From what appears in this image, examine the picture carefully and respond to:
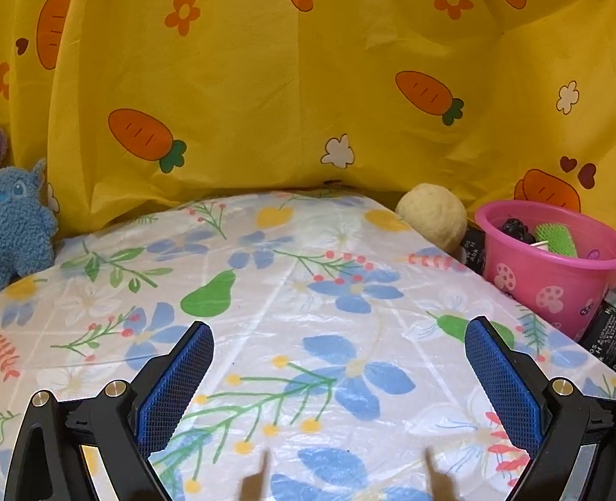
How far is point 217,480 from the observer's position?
15.9cm

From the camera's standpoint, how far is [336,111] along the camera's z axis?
1.541 ft

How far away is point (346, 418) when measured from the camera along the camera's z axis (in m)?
0.205

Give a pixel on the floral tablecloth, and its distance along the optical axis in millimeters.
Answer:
(292, 321), 304 millimeters

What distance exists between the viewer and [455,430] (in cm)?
18.3

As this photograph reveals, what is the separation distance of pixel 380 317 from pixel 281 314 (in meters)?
0.100

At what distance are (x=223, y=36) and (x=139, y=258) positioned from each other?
0.355 metres

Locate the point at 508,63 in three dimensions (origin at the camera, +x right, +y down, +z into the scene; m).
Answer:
(0.424, -0.403, 0.478)

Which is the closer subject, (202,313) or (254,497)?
(254,497)

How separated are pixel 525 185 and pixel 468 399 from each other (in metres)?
0.501

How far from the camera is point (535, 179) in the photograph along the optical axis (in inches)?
19.00

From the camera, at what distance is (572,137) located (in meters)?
0.383

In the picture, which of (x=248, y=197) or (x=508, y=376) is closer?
(x=508, y=376)

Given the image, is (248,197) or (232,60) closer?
(232,60)

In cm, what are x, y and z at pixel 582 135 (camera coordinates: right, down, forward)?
(48.3, -20.2, 36.4)

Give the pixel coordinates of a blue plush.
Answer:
(11, 239)

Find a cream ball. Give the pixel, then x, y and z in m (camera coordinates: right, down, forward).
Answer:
[433, 216], at (0.218, -0.058, 0.511)

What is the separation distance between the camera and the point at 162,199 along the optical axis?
21.00 inches

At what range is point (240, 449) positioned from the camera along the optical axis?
182mm

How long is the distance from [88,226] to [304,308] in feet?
1.322
